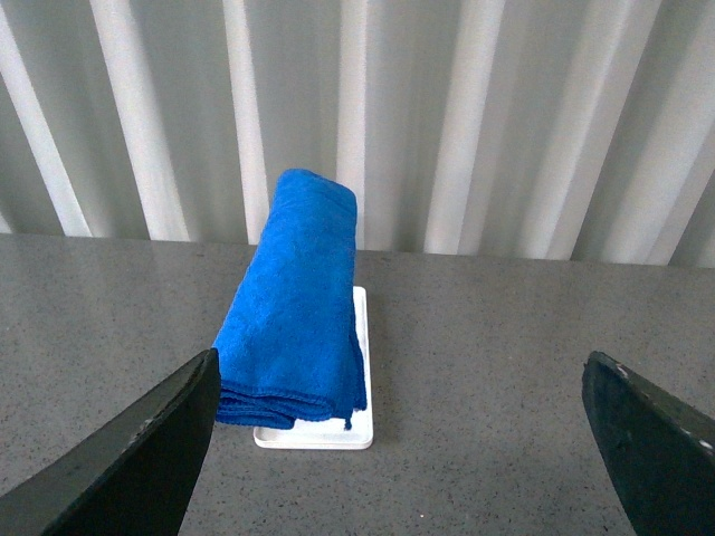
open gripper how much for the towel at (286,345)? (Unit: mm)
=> Somewhere near 96 millimetres.
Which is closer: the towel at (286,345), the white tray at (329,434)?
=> The towel is the nearer one.
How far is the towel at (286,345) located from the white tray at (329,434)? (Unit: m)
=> Around 0.135 metres.
